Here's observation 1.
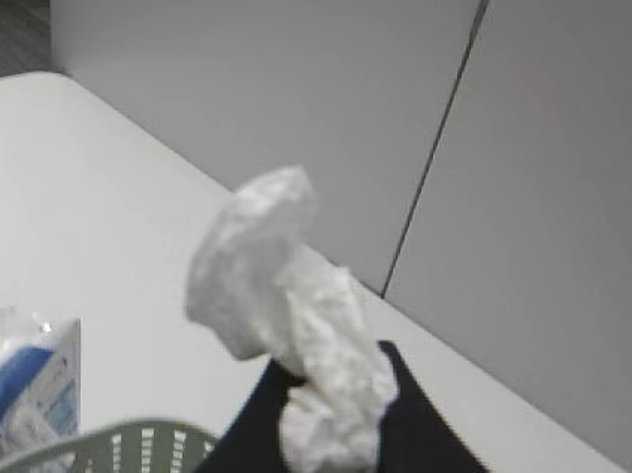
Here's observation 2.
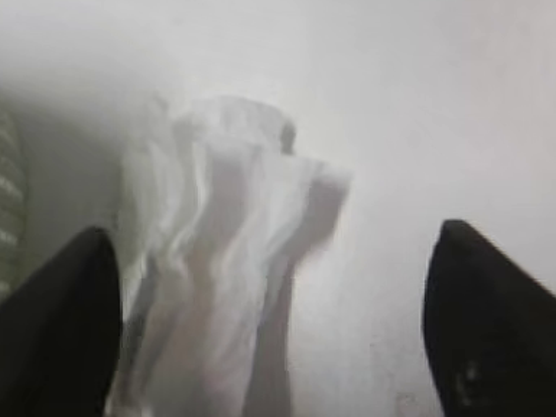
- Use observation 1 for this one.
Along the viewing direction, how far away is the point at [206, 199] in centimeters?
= 55.7
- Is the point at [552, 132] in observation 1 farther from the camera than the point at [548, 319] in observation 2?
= yes
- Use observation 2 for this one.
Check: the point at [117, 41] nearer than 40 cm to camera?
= yes
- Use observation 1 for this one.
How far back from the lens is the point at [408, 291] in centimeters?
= 49.7
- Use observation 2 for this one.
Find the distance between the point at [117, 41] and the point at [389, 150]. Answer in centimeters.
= 6.8
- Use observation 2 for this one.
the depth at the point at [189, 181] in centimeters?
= 13.3
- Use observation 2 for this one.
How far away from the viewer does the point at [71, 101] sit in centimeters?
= 16.1
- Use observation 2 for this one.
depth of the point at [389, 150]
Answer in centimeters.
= 14.7
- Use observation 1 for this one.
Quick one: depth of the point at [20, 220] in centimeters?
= 49.6
